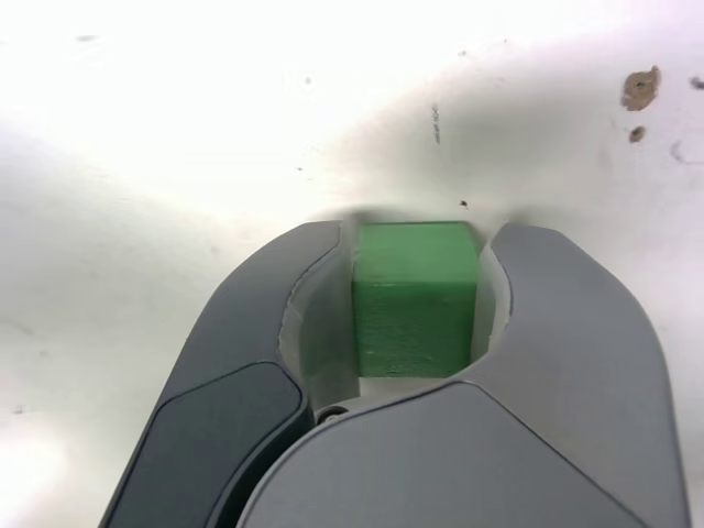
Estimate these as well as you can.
Operator: Give me the range from the camera to the spot at pixel x=332, y=113. (Unit: cm) Round it.
Robot: 15cm
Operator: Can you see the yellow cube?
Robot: no
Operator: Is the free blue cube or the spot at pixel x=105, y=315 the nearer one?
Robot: not found
